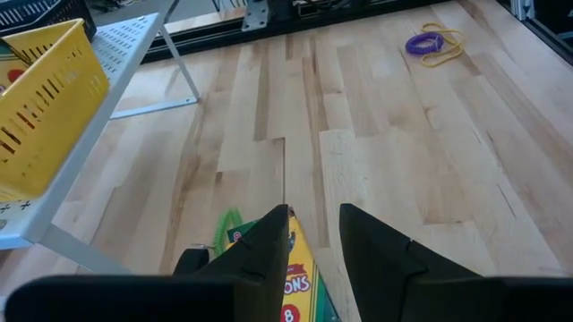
I'd like the distance from the camera to pixel 119,186. [cm] Roughly is fine. Reply in plain English. Answer: That's 38 cm.
Let me know the depth of pixel 433,159. [cm] Roughly is fine. Reply in plain English. Answer: 31 cm from the camera.
Along the viewing direction, how far away is pixel 293,210 in cm? Roughly is fine. Reply in plain English. Answer: Looks like 30 cm.
I want to know how far pixel 266,127 is from the camera. [cm] Roughly is fine. Reply in plain English. Answer: Pixel 266,127 sits about 40 cm away.
Say which is nearer to the lens: pixel 365,204 or pixel 533,77. Reply in plain English. Answer: Pixel 365,204 is closer to the camera.
How far into the scene is pixel 533,156, counting from the camera in cm? Roughly is fine. Reply in plain English. Answer: About 29 cm.
Measure the straight-line distance from pixel 119,186 to pixel 533,77. [cm] Roughly is fine. Reply in plain English. Answer: It comes to 55 cm.
